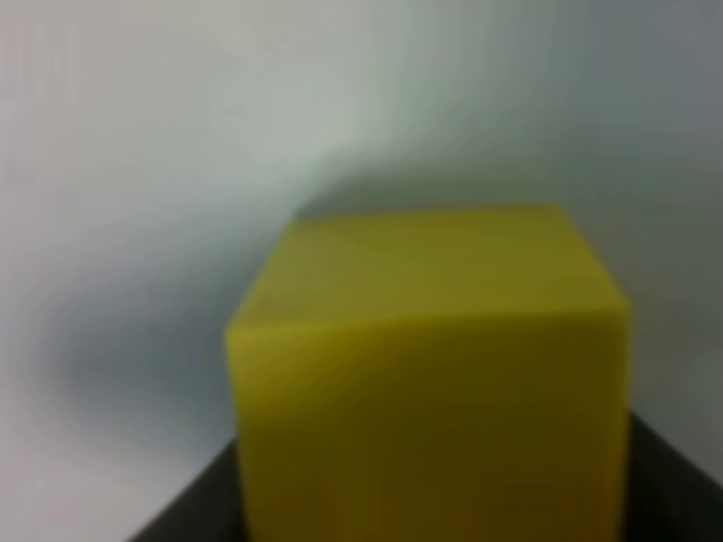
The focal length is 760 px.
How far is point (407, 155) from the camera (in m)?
0.11
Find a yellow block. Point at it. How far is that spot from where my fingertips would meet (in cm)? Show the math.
Where the fingertips would meet: at (418, 432), depth ≈ 12.0 cm
Yellow block: at (433, 381), depth ≈ 8.1 cm
Ahead = object depth − fingertip depth = 8.1 − 12.0 = -3.9 cm
Right of the fingertips ≈ 0.1 cm
Down from the fingertips ≈ -1.5 cm
Total distance = √(ahead² + right² + down²) = √((-3.9)² + 0.1² + (-1.5)²) = 4.2 cm
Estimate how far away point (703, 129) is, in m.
0.10
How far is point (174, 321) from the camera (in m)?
0.12
